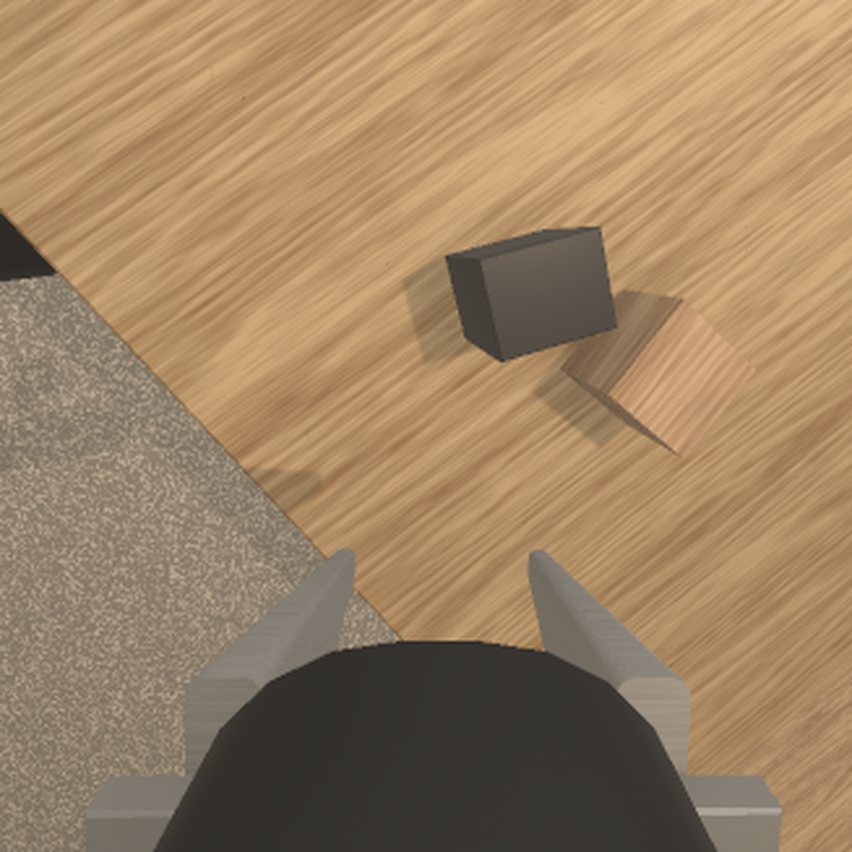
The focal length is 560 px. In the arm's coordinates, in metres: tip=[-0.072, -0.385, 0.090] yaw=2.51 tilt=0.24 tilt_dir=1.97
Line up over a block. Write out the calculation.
Block: pixel (532, 290)
Going straight down, the gripper lands at: (382, 403)
Offset right in the image ≈ 0.057 m
Offset up in the image ≈ 0.066 m
Image right, in the arm's axes = (cos(yaw), sin(yaw)) = (cos(2.51), sin(2.51)) = (-0.807, 0.590)
Image up, in the arm's axes = (-sin(yaw), cos(yaw)) = (-0.590, -0.807)
Move = offset right × image right + offset up × image up = 0.057 × (-0.807, 0.590) + 0.066 × (-0.590, -0.807) = (-0.085, -0.020) m
New position = tip + move = (-0.072, -0.385) + (-0.085, -0.020) = (-0.157, -0.405) m
Distance to move = √((-0.085)² + (-0.020)²) = 0.087 m
Lined up to begin with (within 0.02 m)? 0.087 ≥ 0.02, so no
